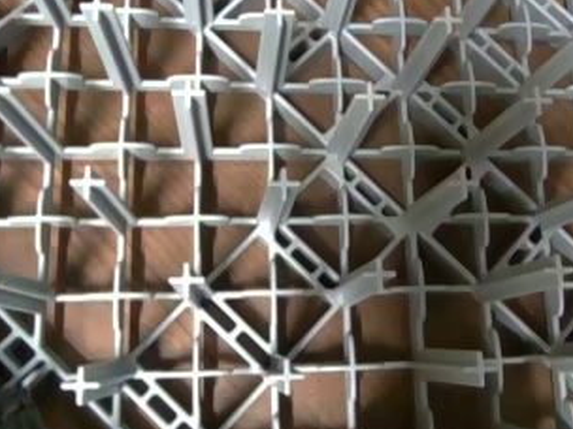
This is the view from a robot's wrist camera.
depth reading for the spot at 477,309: 32.6cm
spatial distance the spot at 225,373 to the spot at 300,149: 12.2cm
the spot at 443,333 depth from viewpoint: 32.4cm
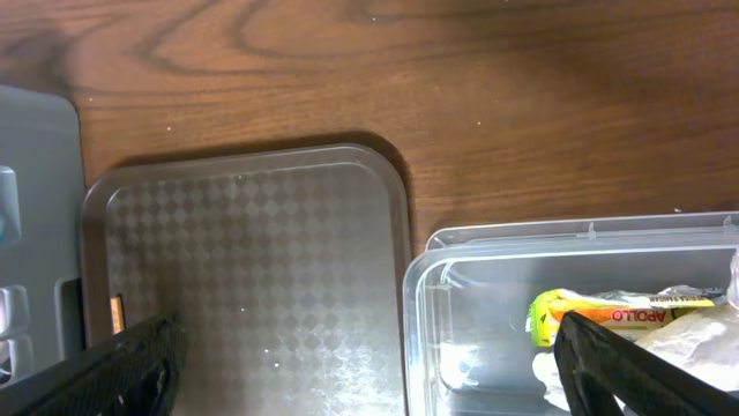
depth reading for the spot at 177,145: 33.7cm
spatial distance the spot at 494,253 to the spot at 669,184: 12.7cm
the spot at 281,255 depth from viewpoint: 31.6cm
